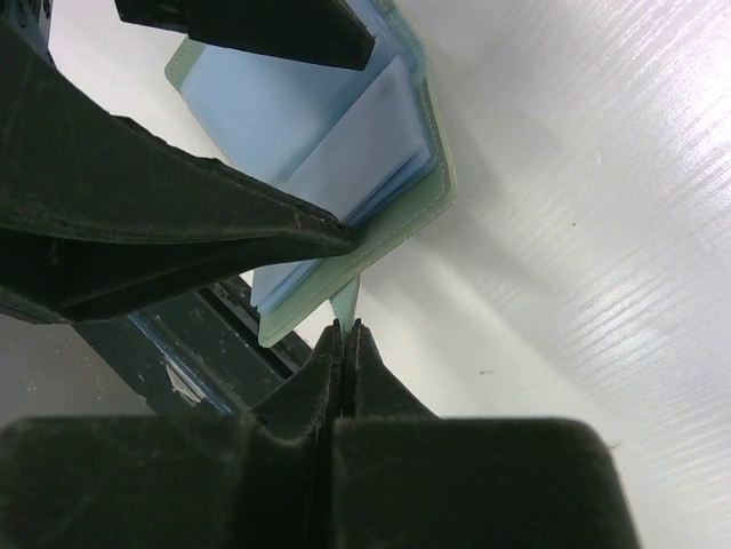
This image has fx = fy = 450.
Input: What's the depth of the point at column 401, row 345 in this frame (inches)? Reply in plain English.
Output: The z-distance from the camera to the point at column 401, row 345 is 8.8in.
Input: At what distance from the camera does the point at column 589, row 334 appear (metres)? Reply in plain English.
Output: The depth of the point at column 589, row 334 is 0.182m.
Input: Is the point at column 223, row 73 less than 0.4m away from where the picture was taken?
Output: yes
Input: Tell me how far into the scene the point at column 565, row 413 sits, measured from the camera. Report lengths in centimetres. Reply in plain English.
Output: The point at column 565, row 413 has a depth from the camera of 20.0cm.
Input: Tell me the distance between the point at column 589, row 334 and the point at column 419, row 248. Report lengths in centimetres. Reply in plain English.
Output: The segment joining the point at column 589, row 334 and the point at column 419, row 248 has a length of 7.9cm.
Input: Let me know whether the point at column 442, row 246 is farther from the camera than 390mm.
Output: no
